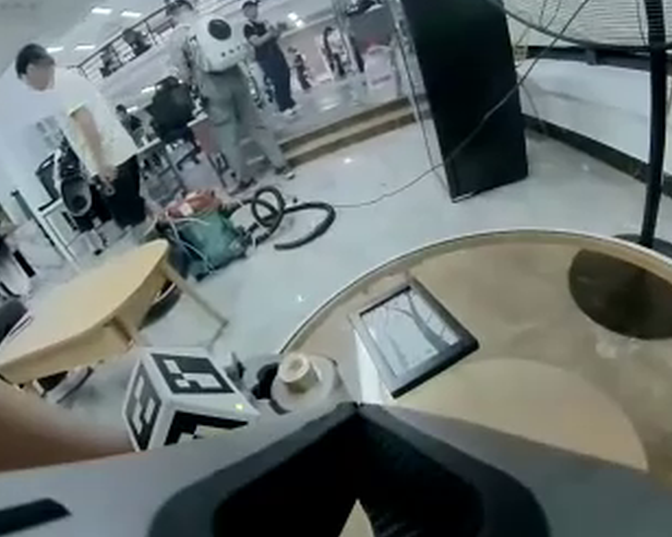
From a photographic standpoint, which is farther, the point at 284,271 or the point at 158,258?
the point at 284,271

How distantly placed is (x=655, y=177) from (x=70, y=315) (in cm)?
178.2

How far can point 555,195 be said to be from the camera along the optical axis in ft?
4.129

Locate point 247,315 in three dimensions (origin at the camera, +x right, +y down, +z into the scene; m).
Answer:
(-0.397, 0.212, 1.464)

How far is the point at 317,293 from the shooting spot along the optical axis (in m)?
1.391

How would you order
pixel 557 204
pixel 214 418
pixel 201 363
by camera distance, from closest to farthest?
1. pixel 214 418
2. pixel 201 363
3. pixel 557 204

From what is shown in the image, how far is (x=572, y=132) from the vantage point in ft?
4.769

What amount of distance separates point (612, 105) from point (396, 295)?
4.873 feet

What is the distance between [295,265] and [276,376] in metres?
1.329

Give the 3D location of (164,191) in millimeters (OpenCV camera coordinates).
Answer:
(-2062, -901, 3676)

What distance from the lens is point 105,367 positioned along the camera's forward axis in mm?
1586

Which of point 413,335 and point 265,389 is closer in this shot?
point 265,389

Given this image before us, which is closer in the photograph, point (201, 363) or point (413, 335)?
point (201, 363)

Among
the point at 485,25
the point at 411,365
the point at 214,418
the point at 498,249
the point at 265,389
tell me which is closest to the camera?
the point at 214,418

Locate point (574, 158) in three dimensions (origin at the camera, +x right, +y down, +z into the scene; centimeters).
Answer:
(124.7, -56.4, 141.9)

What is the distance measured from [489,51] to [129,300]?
158.4cm

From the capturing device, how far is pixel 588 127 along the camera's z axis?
4.286ft

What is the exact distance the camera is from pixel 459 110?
1246 mm

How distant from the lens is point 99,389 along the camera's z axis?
4.781 feet

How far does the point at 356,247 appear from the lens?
5.046 feet

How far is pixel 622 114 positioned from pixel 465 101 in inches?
28.04

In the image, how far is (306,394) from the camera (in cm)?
29.6

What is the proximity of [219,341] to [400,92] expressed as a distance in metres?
3.016
